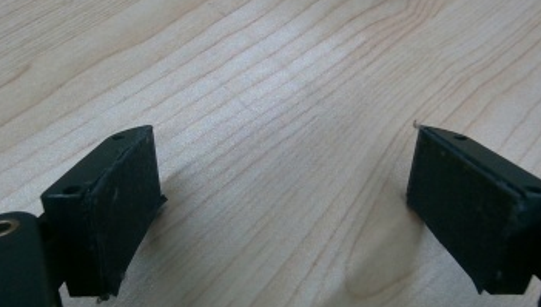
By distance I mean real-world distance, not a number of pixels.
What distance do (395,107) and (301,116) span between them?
0.111ft

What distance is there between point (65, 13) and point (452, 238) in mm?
157

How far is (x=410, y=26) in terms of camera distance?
13.5cm

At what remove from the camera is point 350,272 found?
0.314ft

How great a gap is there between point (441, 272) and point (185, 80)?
10.3 centimetres

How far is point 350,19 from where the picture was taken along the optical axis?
13.5cm

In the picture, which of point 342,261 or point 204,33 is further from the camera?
point 204,33

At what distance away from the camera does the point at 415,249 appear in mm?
99

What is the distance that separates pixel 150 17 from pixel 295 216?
9.7cm

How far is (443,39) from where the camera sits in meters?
0.133

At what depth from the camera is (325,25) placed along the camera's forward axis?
0.133 metres

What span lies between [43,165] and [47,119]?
0.018 metres

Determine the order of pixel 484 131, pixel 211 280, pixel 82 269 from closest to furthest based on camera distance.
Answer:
pixel 82 269 < pixel 211 280 < pixel 484 131

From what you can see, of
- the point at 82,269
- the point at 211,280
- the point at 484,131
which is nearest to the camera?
the point at 82,269

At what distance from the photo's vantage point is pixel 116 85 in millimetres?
119

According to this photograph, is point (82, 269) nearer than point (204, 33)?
Yes

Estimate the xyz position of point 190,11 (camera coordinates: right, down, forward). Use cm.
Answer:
(-3.2, -5.7, 13.4)

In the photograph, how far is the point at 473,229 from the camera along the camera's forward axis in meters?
0.073

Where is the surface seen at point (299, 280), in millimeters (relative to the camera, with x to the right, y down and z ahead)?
(8, 36, 94)

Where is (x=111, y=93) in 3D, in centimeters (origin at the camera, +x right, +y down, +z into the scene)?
(-5.7, -2.1, 11.8)

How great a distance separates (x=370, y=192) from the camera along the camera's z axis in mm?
106

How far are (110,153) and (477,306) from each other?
0.341 ft
